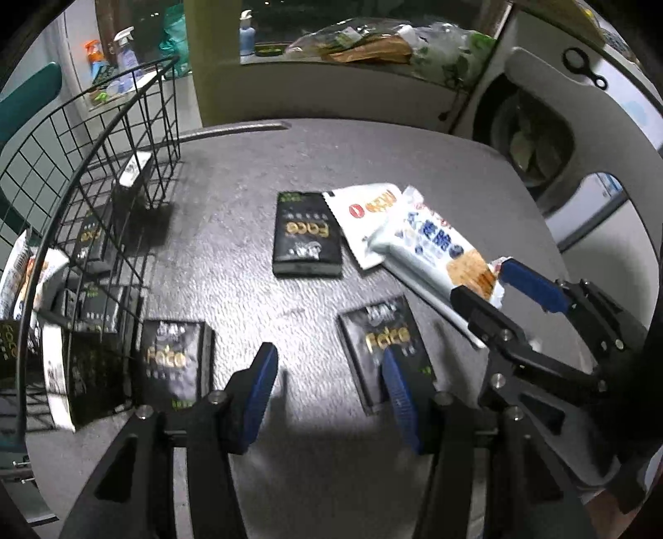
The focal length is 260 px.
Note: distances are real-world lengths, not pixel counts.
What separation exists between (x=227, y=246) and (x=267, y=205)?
1.91 inches

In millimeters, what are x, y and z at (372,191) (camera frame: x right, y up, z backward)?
(35, 72, -191)

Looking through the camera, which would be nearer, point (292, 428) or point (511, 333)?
point (511, 333)

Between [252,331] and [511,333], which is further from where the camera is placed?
[252,331]

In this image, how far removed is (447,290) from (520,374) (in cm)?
8.2

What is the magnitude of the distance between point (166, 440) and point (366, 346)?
0.114 m

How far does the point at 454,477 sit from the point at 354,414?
10.9 centimetres

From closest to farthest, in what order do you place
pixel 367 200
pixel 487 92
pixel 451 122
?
pixel 367 200 → pixel 487 92 → pixel 451 122

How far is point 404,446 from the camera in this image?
0.139 meters

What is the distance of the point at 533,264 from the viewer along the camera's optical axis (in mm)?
219

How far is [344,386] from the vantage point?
152 mm

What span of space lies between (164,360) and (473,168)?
14.78 inches

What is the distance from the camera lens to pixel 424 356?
0.143 meters

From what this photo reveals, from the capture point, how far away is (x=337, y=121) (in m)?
0.262

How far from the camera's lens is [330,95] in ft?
2.103

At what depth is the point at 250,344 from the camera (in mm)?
156

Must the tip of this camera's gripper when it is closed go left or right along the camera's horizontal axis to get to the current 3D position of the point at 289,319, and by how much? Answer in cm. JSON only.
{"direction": "left", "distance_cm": 2.6}

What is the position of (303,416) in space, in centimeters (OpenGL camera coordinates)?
(-1.5, -8.3, -14.1)

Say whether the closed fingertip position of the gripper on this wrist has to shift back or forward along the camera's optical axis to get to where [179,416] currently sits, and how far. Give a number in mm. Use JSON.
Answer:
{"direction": "back", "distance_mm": 62}

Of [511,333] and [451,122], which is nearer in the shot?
[511,333]

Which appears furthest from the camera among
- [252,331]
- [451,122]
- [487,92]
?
[451,122]

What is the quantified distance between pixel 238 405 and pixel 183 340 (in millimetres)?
76

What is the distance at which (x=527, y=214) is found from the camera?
0.254m

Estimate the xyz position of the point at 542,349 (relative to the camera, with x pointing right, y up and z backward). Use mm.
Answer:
(214, -67, -180)

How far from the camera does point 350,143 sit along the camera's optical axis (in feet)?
0.809

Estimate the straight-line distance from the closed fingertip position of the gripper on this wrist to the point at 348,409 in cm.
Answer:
5.0

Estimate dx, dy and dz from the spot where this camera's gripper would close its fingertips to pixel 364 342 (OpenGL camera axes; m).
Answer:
(0.022, 0.000, -0.013)
